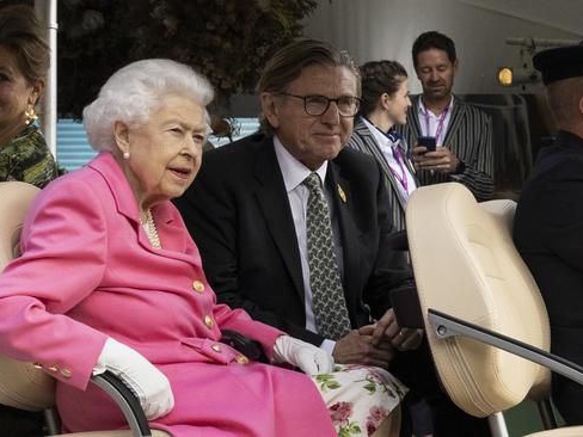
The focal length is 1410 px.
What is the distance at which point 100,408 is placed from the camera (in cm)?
307

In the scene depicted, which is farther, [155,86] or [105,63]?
[105,63]

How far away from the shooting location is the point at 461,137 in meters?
6.20

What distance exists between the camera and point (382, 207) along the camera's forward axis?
4.17 meters

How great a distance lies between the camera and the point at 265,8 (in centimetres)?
535

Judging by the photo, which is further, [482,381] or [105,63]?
[105,63]

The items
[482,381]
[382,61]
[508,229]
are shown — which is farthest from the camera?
[382,61]

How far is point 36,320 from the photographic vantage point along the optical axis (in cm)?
274

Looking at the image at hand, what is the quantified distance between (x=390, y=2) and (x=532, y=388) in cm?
347

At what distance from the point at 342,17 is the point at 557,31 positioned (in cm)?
100

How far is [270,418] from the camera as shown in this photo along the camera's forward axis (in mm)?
3098

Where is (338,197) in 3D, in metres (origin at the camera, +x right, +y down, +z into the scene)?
(0.13, -0.06, 4.00)

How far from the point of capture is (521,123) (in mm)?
6386

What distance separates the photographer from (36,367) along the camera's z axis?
117 inches

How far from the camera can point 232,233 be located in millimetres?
3875

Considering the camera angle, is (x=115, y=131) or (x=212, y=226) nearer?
(x=115, y=131)

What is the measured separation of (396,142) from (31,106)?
5.48ft

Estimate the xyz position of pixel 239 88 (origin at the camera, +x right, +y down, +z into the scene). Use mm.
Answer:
(-223, -557, 6050)

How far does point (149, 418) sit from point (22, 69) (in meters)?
1.81

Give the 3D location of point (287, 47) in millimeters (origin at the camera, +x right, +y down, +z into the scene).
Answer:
(-12, -498, 4090)

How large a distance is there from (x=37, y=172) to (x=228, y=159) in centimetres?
60

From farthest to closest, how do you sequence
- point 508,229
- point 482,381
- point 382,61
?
point 382,61
point 508,229
point 482,381

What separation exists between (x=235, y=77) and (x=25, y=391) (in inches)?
99.2
